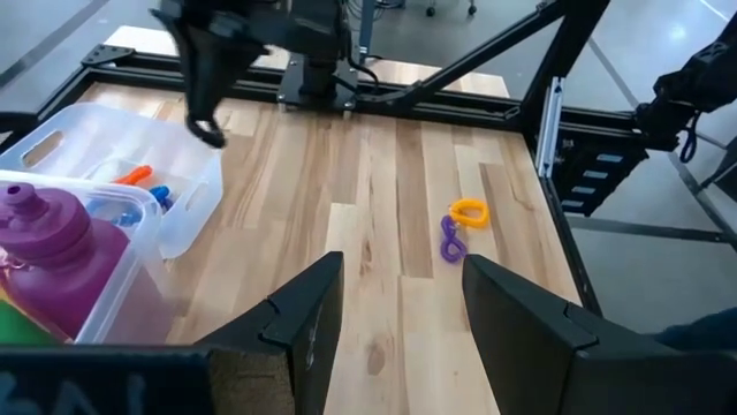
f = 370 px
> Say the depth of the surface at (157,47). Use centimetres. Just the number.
67.5
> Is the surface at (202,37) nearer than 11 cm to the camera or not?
No
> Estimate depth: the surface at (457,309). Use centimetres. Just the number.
42.6
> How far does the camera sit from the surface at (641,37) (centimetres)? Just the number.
293.5
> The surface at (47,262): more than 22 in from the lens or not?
No
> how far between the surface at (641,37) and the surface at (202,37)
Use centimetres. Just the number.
372.4
